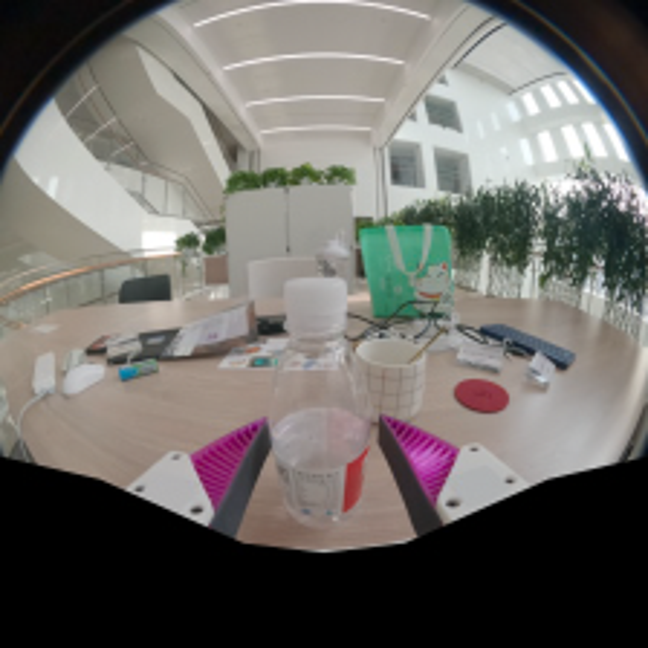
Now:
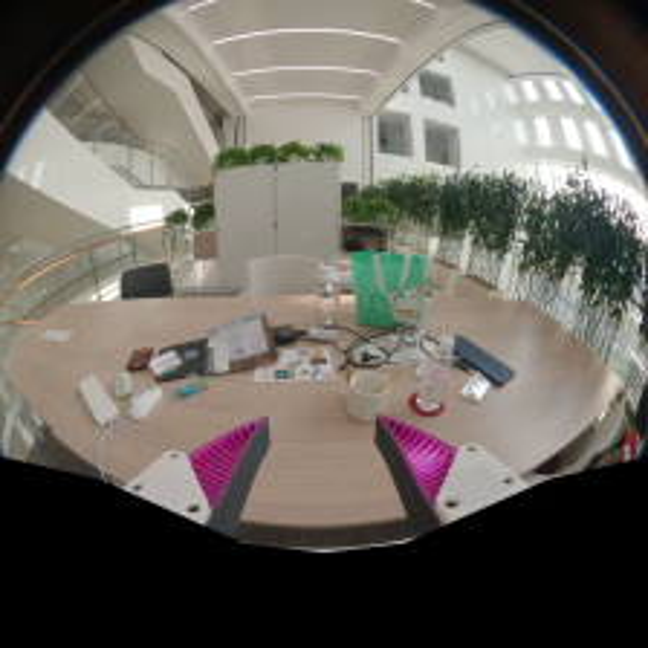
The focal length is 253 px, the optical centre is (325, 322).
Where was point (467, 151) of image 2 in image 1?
[477, 178]
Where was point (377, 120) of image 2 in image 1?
[388, 151]
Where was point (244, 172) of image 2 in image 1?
[255, 195]
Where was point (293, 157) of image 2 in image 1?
[305, 180]
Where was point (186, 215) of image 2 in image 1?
[198, 240]
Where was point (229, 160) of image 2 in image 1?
[241, 183]
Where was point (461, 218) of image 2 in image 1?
[478, 237]
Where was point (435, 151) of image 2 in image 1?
[446, 181]
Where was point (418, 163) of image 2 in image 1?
[430, 193]
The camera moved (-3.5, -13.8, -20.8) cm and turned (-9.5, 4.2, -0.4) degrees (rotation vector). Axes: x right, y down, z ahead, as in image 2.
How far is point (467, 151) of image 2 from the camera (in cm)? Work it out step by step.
Same point in image 1: (477, 178)
Lens distortion: too large to triangulate
Depth: about 470.0 cm
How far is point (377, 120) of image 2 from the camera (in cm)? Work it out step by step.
Same point in image 1: (388, 151)
Lens distortion: too large to triangulate
Depth: about 547.9 cm
